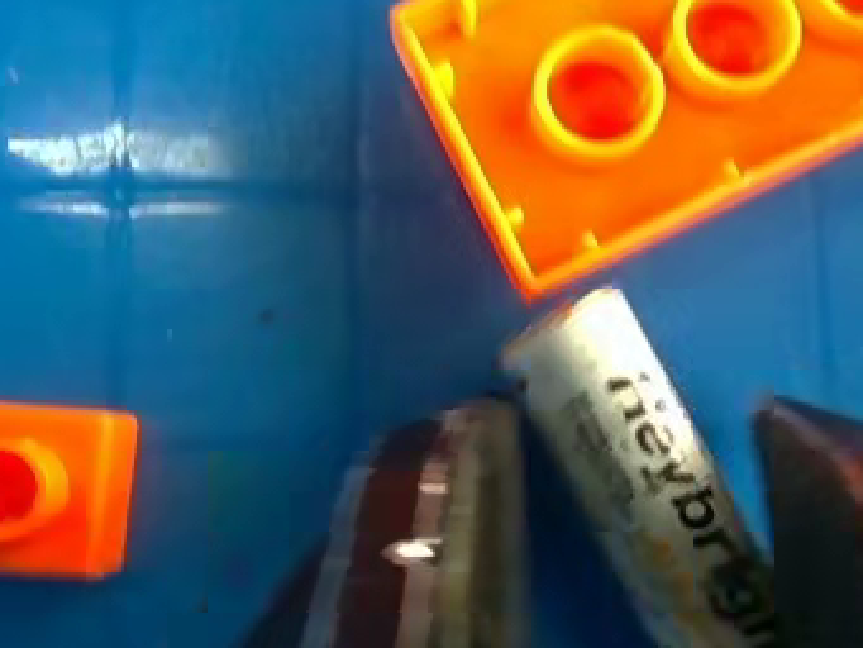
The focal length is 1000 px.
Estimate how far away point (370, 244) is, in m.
0.107
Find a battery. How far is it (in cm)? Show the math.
Pixel: (596, 391)
Endpoints: (618, 572), (736, 508)
Apparent size = √((736 - 618)² + (572 - 508)²) = 134 px
Real size ≈ 1.3 cm
Distance = focal length × real size / apparent size = 1000 × 1.3 / 134 = 9.7 cm
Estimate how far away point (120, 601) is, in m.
0.100
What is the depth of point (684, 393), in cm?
10.8
